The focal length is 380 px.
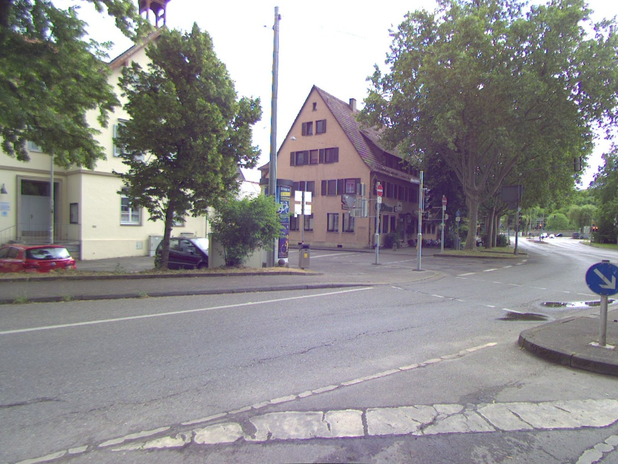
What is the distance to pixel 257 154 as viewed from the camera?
1195 cm

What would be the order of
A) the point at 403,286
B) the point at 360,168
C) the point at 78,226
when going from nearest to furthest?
the point at 403,286 < the point at 78,226 < the point at 360,168

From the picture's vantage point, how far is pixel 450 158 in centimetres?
3383

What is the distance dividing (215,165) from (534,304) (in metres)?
8.56

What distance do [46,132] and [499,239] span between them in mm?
48022

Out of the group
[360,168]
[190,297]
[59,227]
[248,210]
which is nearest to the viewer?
[190,297]

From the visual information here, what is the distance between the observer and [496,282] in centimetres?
1162

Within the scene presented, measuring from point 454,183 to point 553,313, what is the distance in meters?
32.6

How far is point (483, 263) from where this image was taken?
1888cm

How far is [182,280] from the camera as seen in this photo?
9500mm

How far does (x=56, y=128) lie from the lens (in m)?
13.1

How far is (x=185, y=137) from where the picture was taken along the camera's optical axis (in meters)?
10.2

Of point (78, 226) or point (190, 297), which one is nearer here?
point (190, 297)

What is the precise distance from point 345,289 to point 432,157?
30344mm

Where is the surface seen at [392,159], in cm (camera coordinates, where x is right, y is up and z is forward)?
(896, 742, 4014)

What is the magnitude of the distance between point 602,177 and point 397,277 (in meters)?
82.7

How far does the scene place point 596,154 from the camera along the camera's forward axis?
73186mm

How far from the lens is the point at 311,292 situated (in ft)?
30.2

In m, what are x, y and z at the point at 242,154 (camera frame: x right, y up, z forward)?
(-2.00, 2.25, 11.70)

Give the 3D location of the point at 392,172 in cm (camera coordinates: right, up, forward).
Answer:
(804, 548, 3603)

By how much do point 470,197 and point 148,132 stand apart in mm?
24117

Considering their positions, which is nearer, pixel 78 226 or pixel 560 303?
pixel 560 303

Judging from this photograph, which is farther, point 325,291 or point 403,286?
point 403,286
